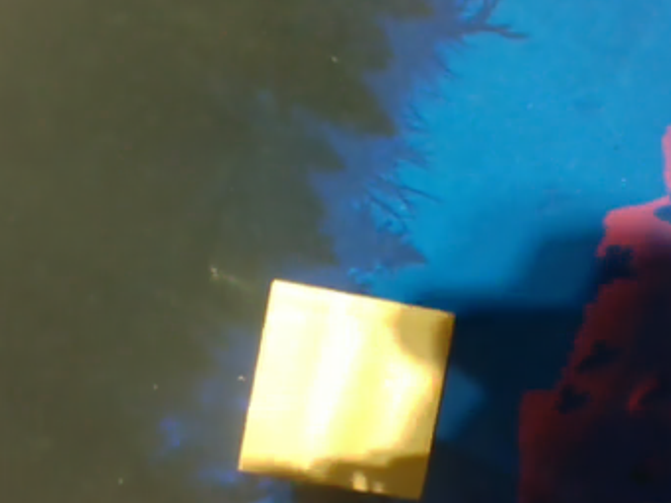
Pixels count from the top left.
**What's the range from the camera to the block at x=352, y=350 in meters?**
0.278

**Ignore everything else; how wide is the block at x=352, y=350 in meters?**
0.058

